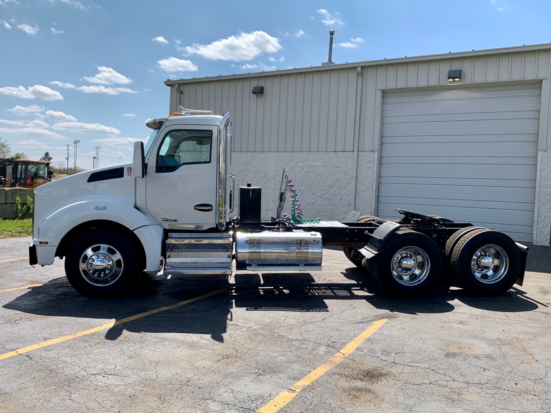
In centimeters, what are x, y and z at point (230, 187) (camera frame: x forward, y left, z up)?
(791, 80, 34)

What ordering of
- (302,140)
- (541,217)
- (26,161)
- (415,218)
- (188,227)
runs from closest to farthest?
(188,227), (415,218), (541,217), (302,140), (26,161)

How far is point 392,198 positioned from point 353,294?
24.3 feet

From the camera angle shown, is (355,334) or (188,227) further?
(188,227)

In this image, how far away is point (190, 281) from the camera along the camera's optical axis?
7961mm

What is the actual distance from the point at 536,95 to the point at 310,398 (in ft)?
39.9

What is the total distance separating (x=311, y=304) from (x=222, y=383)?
9.41 ft

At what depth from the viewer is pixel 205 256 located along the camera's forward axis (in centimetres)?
668

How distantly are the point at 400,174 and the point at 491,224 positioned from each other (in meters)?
3.01

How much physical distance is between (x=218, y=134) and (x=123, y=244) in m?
2.16

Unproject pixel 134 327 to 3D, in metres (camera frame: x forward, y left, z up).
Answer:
(5.28, 1.69, -1.46)

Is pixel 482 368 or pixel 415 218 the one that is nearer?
pixel 482 368

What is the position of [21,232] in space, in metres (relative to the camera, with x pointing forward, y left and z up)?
(13.58, 7.86, -0.81)

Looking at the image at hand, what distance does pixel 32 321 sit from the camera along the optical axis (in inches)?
214

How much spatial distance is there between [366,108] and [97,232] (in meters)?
10.0

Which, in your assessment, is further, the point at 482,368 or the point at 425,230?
the point at 425,230

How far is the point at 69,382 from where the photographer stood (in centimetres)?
379

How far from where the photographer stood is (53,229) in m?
6.38

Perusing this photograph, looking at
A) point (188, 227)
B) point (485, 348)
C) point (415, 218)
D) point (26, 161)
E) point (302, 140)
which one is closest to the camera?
point (485, 348)

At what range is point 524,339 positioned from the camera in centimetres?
516

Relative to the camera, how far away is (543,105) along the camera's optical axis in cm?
1208

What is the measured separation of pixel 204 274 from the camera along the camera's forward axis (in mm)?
6777

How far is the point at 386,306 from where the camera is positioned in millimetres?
6484
